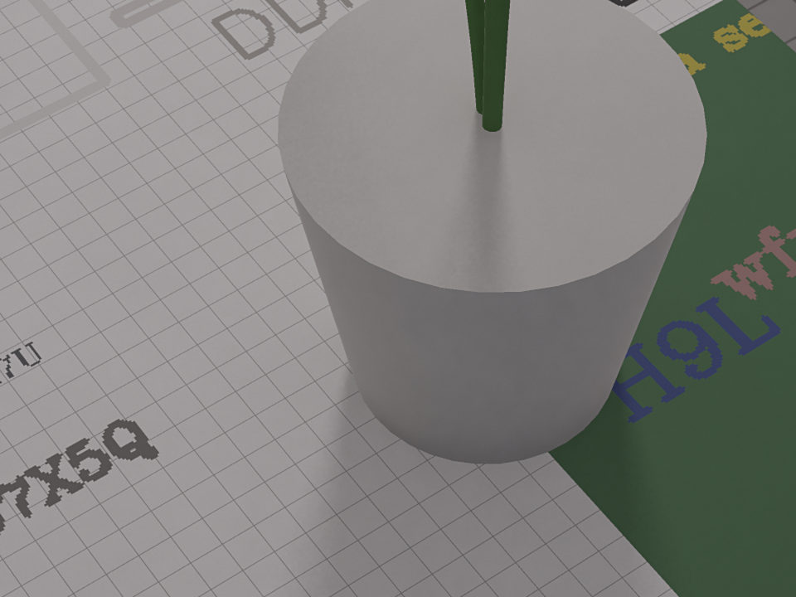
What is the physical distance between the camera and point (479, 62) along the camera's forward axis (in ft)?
1.564

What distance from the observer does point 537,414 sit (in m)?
0.507

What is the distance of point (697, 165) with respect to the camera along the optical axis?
0.474 metres

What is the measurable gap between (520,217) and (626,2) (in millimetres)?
164

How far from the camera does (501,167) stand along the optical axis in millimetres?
475

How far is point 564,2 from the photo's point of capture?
1.651ft

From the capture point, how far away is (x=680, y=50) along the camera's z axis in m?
0.604

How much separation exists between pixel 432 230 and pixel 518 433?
6.8cm

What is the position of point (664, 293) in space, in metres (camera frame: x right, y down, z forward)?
(0.063, -0.001, 0.555)

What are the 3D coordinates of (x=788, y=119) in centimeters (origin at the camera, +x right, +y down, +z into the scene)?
(9.8, -4.5, 58.9)

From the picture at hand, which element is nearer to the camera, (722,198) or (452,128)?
(452,128)

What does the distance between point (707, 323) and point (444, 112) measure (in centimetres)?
10.1

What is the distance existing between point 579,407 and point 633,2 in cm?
14.4

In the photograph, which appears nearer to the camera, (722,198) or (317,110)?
(317,110)

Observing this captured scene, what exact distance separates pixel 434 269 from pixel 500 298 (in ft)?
0.047

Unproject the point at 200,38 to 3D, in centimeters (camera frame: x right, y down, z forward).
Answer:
(-5.1, -6.7, 60.8)

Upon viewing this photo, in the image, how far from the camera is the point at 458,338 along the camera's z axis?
47.4 centimetres

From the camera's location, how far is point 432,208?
1.536 feet

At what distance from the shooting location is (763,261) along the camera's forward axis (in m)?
0.561

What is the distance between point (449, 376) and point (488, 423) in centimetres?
2.2
